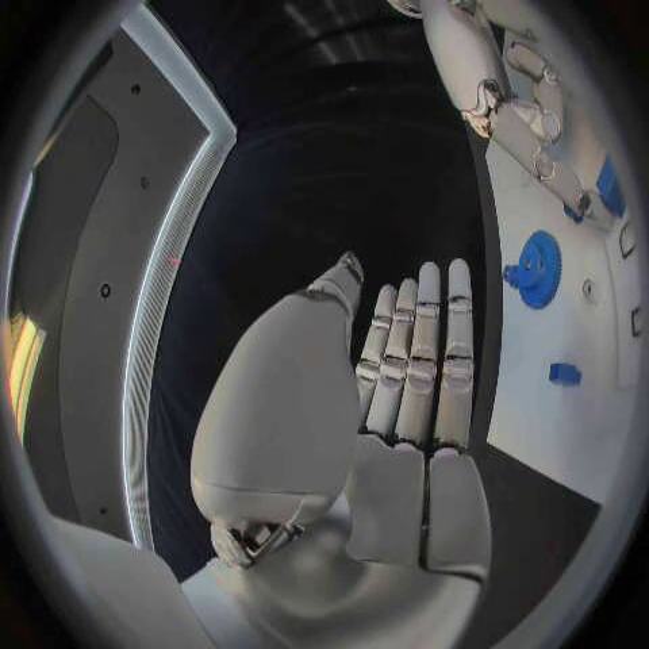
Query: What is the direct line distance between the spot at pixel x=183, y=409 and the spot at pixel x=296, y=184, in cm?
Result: The distance of the spot at pixel x=183, y=409 from the spot at pixel x=296, y=184 is about 97.5 centimetres.
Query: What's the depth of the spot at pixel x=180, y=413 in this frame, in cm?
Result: Looking through the camera, the spot at pixel x=180, y=413 is about 65.3 centimetres away.
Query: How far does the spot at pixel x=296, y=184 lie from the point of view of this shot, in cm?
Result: Along the camera's viewing axis, the spot at pixel x=296, y=184 is 72.8 centimetres out.
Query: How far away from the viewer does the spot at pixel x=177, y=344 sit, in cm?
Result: The depth of the spot at pixel x=177, y=344 is 75.1 centimetres.
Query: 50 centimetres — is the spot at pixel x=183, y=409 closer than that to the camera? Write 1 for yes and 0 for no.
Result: 0
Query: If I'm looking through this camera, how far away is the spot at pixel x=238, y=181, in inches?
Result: The spot at pixel x=238, y=181 lies at roughly 37.0 inches from the camera.
